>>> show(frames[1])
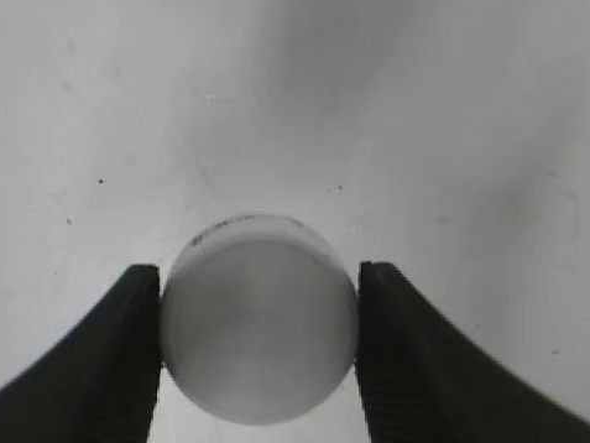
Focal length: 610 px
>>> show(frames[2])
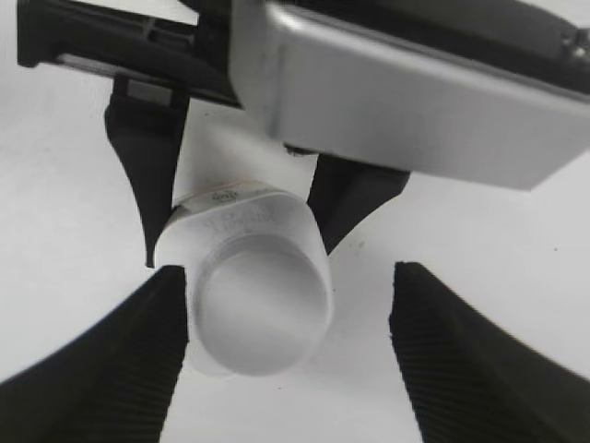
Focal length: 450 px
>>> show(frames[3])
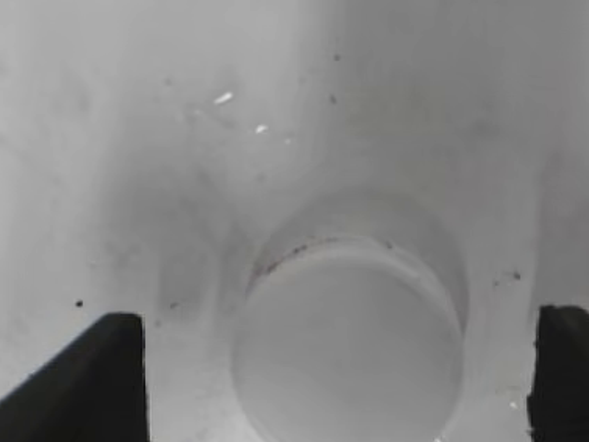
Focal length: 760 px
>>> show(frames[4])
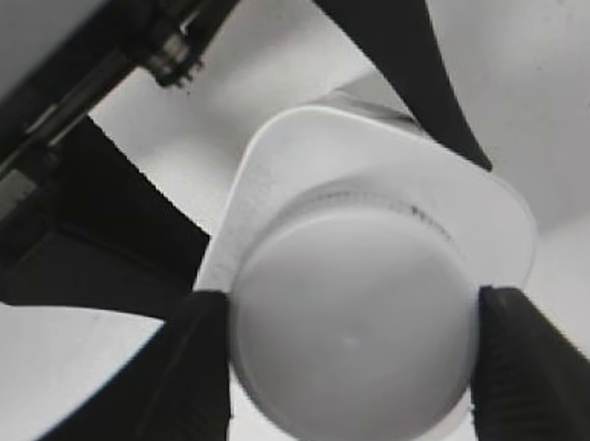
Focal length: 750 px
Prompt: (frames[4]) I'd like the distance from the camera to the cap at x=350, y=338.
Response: The cap at x=350, y=338 lies at roughly 11.5 centimeters from the camera.

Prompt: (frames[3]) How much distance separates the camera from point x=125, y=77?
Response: Seen from the camera, point x=125, y=77 lies at a depth of 13.0 centimeters.

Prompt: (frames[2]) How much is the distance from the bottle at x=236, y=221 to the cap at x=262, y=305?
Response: The real-world distance between the bottle at x=236, y=221 and the cap at x=262, y=305 is approximately 3.2 centimeters.

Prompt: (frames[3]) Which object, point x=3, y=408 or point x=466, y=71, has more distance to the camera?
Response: Of point x=3, y=408 and point x=466, y=71, the more distant from the viewpoint is point x=466, y=71.

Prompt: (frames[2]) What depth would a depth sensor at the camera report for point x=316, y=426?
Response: Point x=316, y=426 lies at roughly 26.6 centimeters from the camera.

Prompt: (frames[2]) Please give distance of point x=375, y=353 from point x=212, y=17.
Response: Between point x=375, y=353 and point x=212, y=17, the distance is 21.5 centimeters.

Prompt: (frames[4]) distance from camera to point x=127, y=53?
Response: The z-distance from the camera to point x=127, y=53 is 12.2 centimeters.

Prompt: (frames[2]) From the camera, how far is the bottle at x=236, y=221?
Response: Measured from the camera, the bottle at x=236, y=221 is 14.9 centimeters away.

